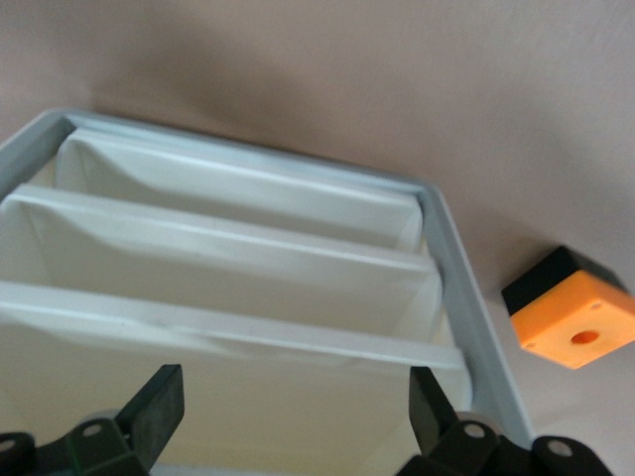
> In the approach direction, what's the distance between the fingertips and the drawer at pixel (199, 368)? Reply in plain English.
Approximately 3.1 centimetres.
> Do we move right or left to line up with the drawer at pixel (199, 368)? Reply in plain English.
From what I can see, left.
